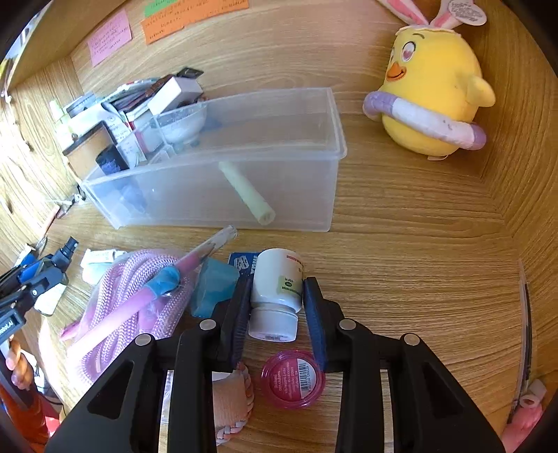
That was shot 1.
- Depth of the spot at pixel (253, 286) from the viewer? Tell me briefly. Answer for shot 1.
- Maybe 108 mm.
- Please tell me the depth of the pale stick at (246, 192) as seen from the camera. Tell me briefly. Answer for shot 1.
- About 145 mm.
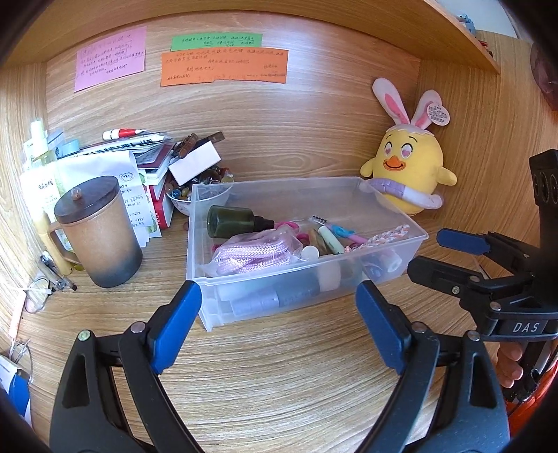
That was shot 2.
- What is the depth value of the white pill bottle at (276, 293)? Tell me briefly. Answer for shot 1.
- Roughly 99 mm from the viewpoint.
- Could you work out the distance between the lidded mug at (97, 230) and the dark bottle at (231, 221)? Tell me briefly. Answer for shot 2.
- Somewhere around 160 mm.
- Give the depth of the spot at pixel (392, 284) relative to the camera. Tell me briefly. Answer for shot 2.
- It's roughly 243 mm from the lens.
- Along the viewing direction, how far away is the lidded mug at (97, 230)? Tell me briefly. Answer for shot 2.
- Depth: 158 mm.
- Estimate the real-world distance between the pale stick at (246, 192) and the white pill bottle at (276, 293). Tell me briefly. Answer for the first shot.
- Roughly 75 mm.
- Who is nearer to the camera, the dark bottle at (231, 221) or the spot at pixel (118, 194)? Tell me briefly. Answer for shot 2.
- That would be the spot at pixel (118, 194).
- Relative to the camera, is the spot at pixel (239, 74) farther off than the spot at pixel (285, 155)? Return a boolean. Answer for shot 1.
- True
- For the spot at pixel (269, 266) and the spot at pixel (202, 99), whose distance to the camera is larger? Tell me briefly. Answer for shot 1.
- The spot at pixel (202, 99).
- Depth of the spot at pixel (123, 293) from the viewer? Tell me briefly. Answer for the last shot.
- 199 mm or so.
